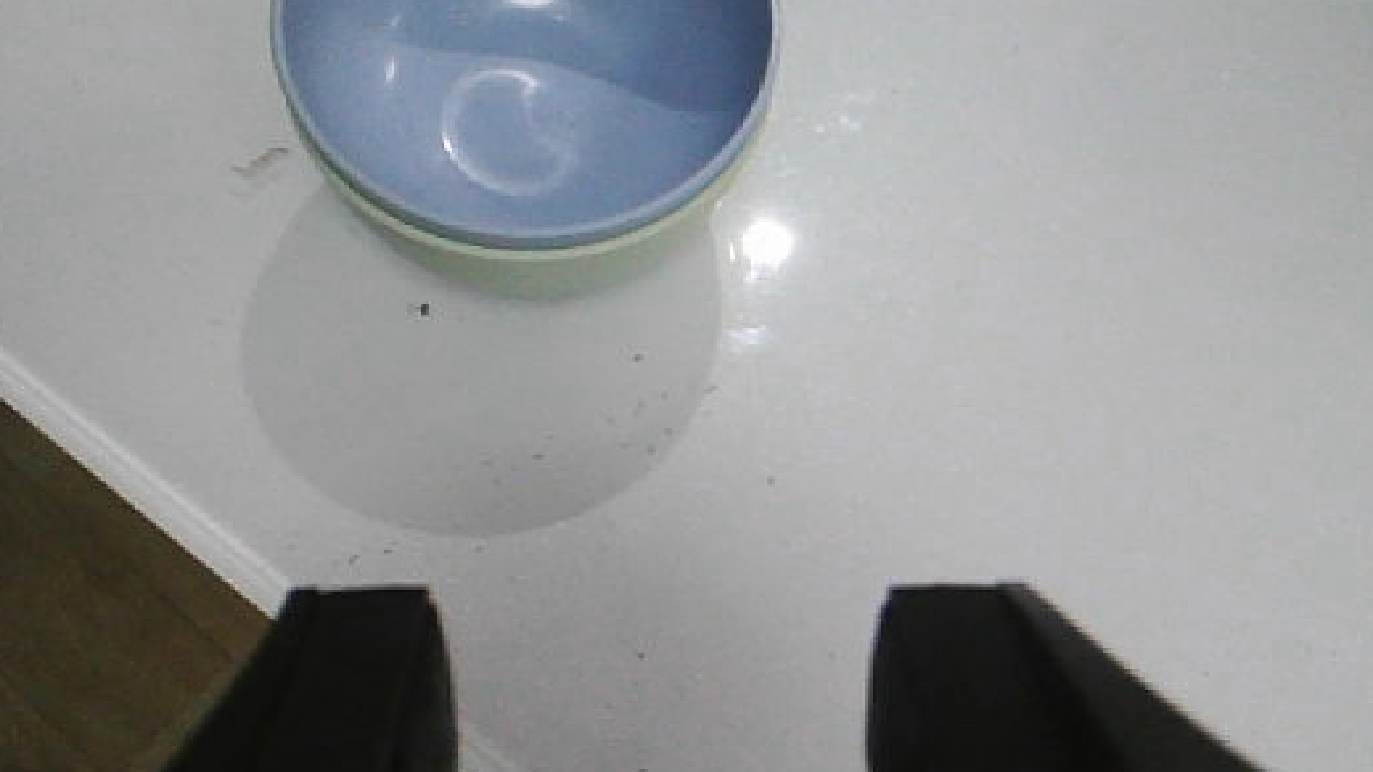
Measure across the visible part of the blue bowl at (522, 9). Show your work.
Physical size ≈ 13.2 cm
Edges: (273, 34), (773, 34)
Size in the image = 773 - 273 = 500 px
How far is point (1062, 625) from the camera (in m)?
0.10
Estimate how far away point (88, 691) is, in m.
1.02
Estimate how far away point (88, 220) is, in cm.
39.6
